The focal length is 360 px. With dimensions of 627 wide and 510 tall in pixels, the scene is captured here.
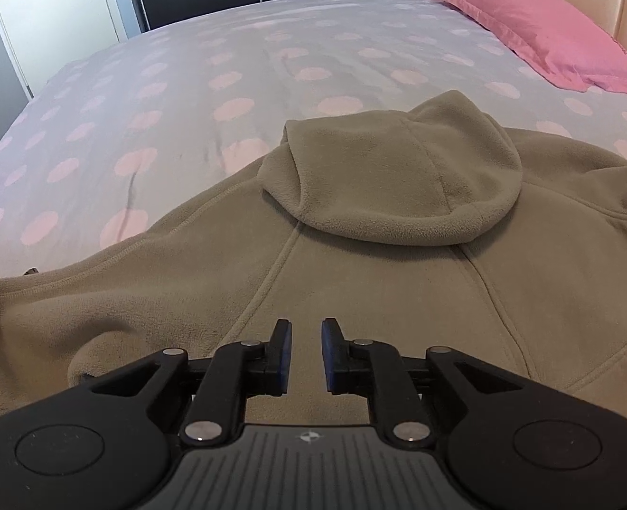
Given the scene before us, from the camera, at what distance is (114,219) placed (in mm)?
395

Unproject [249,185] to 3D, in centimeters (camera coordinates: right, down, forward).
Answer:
(-6.9, -7.4, 37.3)

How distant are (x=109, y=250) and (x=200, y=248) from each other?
0.10 m

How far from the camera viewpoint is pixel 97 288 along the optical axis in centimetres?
29.5

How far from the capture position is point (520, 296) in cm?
27.1

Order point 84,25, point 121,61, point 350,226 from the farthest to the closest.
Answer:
point 84,25 > point 121,61 > point 350,226

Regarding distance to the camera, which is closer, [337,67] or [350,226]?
[350,226]

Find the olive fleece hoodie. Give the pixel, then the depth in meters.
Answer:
[354, 287], 0.287 meters

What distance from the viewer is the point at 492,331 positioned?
257 mm

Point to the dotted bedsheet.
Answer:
(221, 69)

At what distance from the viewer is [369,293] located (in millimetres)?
283

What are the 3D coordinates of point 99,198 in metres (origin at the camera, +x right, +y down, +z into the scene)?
(-0.297, -0.076, 0.426)

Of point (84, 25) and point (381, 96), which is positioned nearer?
point (381, 96)

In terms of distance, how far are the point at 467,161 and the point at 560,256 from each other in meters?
0.13

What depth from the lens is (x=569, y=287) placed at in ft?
0.89

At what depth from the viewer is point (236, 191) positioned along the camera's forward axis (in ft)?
1.21

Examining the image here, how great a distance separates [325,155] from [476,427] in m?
0.30

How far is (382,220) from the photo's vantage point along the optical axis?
0.959ft

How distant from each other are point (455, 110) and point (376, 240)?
0.20 metres
